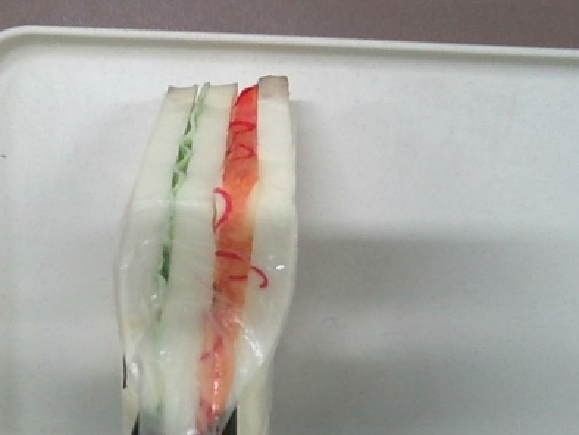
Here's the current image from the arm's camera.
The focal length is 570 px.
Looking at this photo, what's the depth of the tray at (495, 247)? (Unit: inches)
Estimated at 10.2 in.
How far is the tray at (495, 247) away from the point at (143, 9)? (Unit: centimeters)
My estimate is 18.3 cm.
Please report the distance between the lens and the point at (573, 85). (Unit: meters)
Maybe 0.254 m.
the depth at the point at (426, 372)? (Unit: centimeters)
Estimated at 26.4 cm.
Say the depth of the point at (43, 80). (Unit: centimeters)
Approximately 23.2 cm.
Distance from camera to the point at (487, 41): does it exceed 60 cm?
No.
